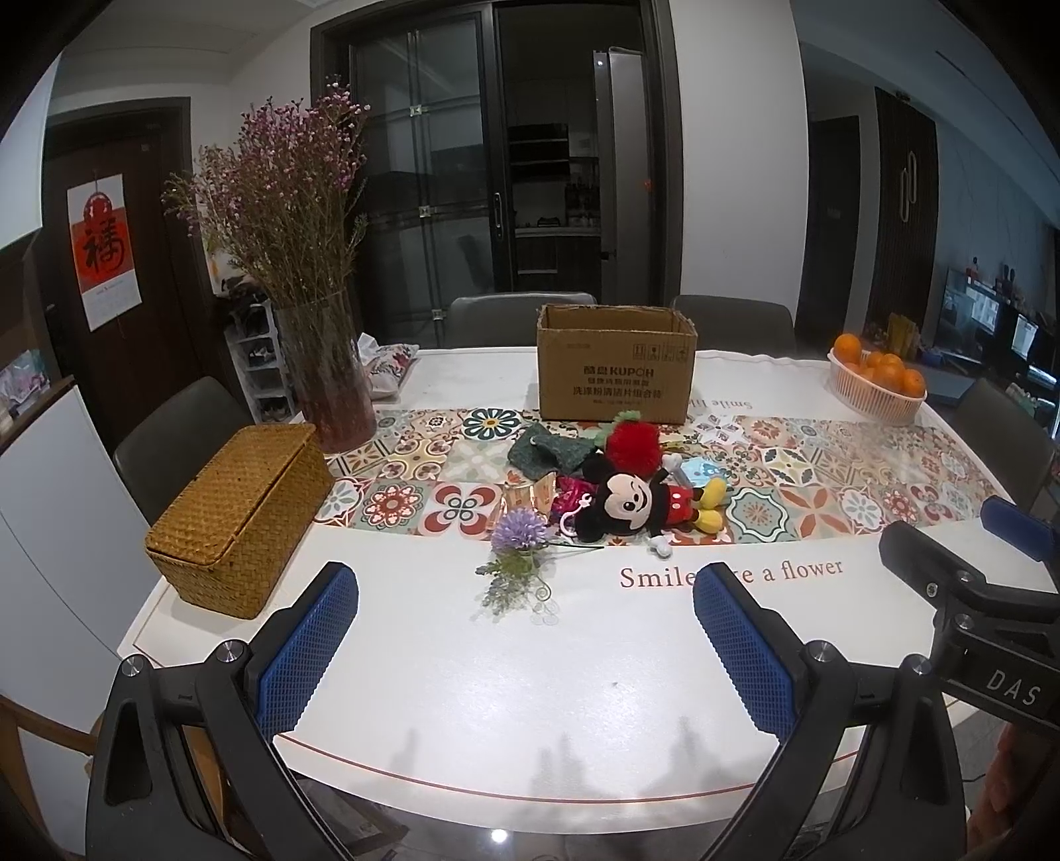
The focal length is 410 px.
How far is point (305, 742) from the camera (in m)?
0.247
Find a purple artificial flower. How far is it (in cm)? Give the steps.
Pixel: (521, 530)
Edge pixels: (493, 530), (546, 527)
Size in pixels = sqrt((546 - 493)^2 + (530 - 527)^2) = 53 px
Real size: about 5.1 cm
Depth = focal length * real size / size in pixels = 410 * 5.1 / 53 = 39.5 cm
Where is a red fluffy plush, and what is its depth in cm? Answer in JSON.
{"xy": [635, 450], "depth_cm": 49.6}
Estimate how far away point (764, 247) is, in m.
1.365
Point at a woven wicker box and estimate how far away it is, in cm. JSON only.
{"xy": [226, 539], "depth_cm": 32.4}
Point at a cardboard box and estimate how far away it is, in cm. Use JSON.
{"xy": [605, 359], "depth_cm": 57.4}
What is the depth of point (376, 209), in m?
1.580
